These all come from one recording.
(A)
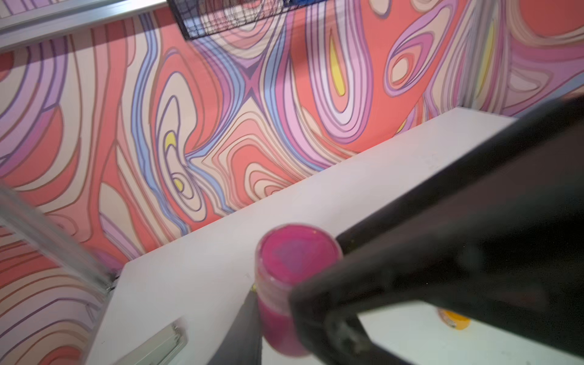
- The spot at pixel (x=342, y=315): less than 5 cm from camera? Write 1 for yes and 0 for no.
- 0
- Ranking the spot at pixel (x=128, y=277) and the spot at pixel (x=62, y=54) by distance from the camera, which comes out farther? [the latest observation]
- the spot at pixel (x=128, y=277)
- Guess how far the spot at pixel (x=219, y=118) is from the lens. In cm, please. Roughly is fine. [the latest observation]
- 48 cm
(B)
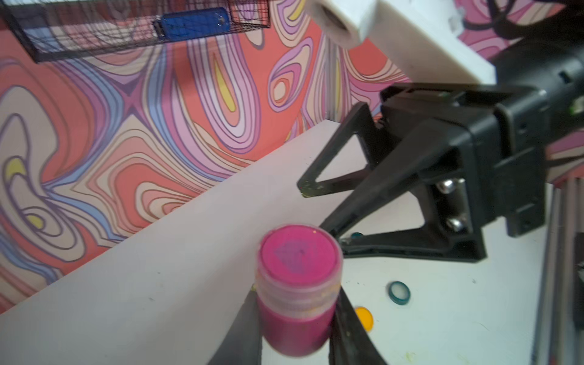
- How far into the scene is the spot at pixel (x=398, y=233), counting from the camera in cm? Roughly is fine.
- 12 cm
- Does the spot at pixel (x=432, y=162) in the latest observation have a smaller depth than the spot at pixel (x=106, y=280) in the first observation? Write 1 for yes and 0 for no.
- 1
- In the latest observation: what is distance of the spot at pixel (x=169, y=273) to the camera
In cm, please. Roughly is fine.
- 43 cm
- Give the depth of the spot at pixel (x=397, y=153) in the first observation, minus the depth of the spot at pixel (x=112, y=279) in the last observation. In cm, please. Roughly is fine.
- 15 cm
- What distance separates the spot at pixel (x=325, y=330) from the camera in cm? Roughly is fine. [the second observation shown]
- 8 cm
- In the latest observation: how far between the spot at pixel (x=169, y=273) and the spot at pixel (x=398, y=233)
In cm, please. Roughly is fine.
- 48 cm
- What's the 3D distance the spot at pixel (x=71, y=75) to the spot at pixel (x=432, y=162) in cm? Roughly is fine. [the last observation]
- 58 cm
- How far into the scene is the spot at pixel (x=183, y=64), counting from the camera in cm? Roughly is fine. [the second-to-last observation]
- 42 cm
